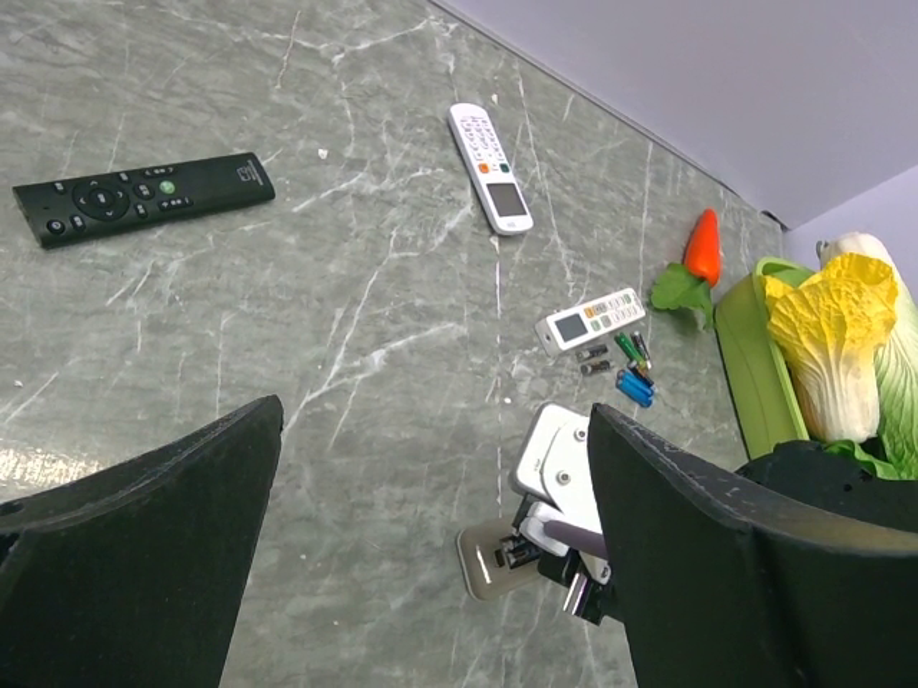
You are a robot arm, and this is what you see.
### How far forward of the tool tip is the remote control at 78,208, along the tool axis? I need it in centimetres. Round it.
19

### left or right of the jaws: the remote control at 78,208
left

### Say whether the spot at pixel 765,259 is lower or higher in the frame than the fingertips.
higher

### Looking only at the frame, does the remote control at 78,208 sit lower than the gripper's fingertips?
no

